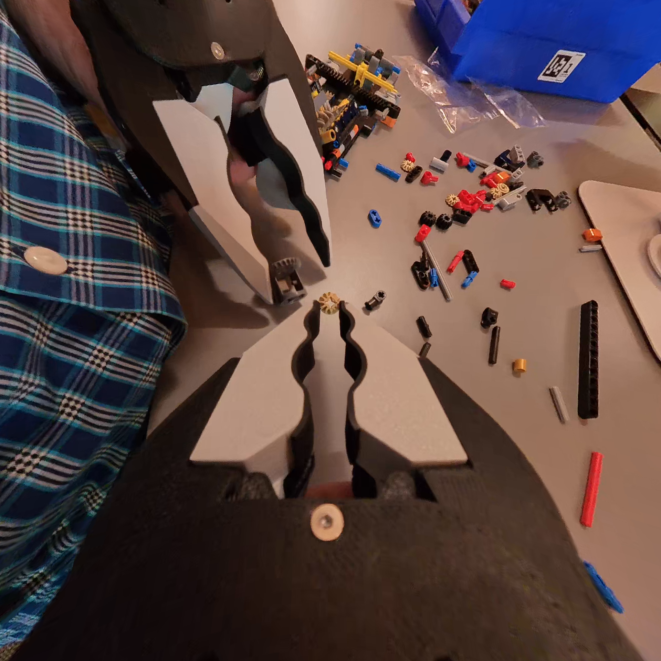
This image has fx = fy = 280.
Which is the far one, the spot at pixel (16, 272) or the spot at pixel (485, 213)?

the spot at pixel (485, 213)

Which has the larger depth value, the spot at pixel (534, 571) or the spot at pixel (311, 162)?

the spot at pixel (311, 162)

What's the distance from my viewpoint to the spot at pixel (555, 266)?

250 mm

From this vantage point, how far off is the spot at pixel (596, 563)?

160 mm

Estimate how far from the lens the spot at pixel (496, 389) is.

192 mm

Estimate how far the spot at pixel (596, 563) lies from the spot at pixel (485, 213) in the physical scene.

264 mm

